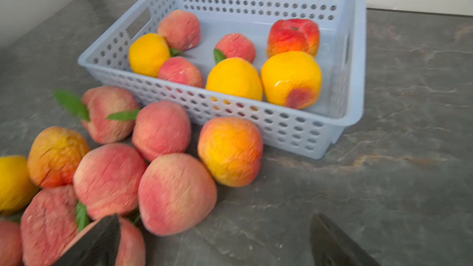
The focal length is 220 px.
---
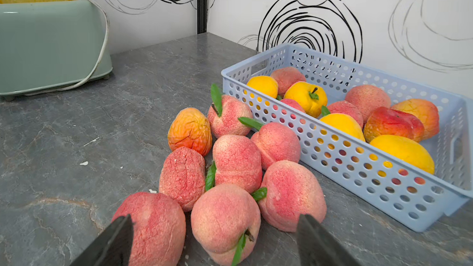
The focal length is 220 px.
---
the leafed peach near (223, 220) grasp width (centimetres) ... 6.3
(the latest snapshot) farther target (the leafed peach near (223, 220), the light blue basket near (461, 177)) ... light blue basket
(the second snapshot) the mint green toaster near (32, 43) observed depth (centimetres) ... 40.4
